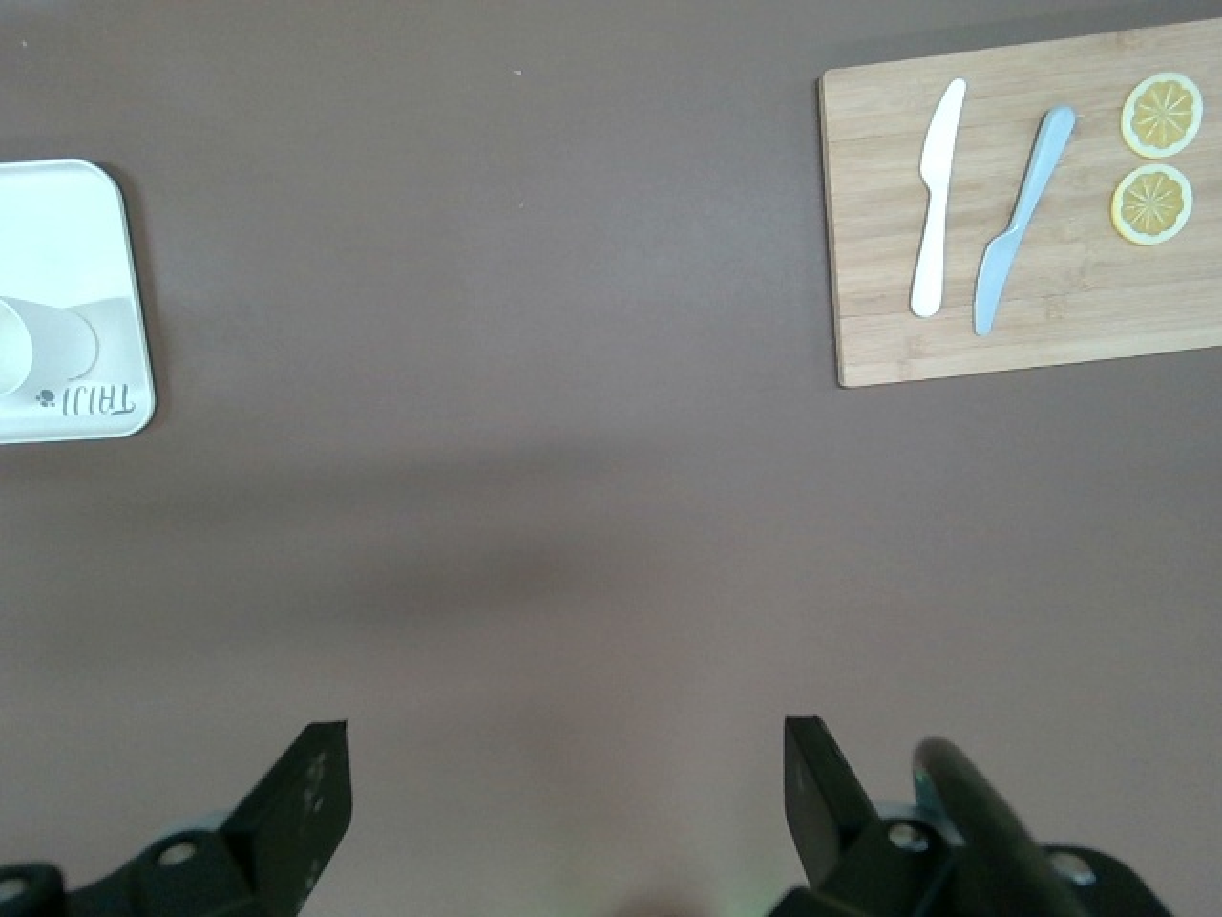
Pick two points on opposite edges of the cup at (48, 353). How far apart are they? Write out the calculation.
Real size: about 6.5 cm
Edge pixels: (48, 306), (48, 386)
Apparent size = 386 - 306 = 80 px
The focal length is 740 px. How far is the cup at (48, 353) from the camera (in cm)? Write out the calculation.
Depth = focal length * real size / apparent size = 740 * 6.5 / 80 = 60.1 cm
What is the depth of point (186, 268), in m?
0.596
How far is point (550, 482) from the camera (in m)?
0.620
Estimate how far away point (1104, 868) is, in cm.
9.3
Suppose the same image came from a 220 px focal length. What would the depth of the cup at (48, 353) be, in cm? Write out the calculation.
Depth = focal length * real size / apparent size = 220 * 6.5 / 80 = 17.9 cm
